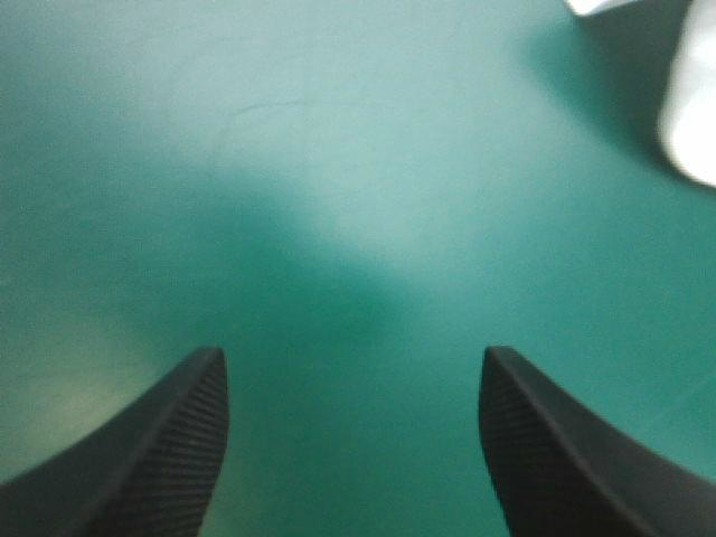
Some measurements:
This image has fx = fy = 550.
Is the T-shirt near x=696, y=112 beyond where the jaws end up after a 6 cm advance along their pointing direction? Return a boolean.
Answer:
true
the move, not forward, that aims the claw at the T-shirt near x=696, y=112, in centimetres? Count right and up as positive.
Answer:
11.7, 4.5
